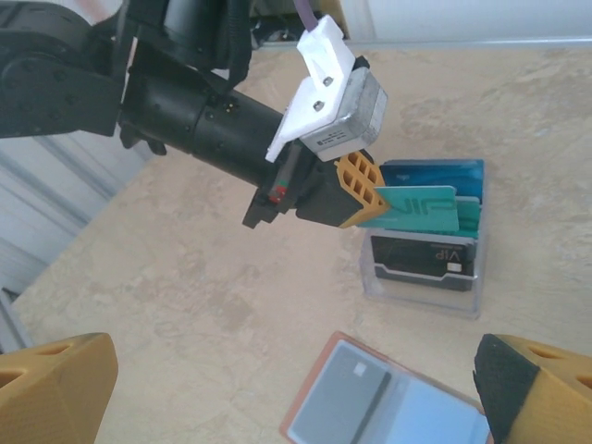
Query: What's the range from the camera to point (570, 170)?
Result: Around 36.9 cm.
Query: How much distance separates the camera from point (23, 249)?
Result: Around 66.7 cm.
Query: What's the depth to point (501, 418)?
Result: Around 8.4 cm.
